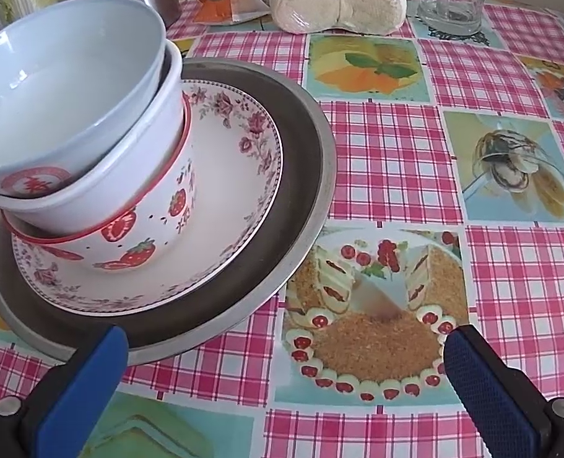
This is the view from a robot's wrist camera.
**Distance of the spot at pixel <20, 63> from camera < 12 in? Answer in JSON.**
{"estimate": true}

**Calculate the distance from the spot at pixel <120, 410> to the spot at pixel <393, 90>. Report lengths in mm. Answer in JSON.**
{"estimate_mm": 330}

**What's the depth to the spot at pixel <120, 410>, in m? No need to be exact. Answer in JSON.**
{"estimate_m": 0.19}

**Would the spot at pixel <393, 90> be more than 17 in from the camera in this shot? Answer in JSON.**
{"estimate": false}

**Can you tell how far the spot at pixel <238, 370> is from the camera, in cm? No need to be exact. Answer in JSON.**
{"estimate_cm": 20}

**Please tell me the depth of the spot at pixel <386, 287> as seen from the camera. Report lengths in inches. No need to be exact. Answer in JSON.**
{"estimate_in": 9}

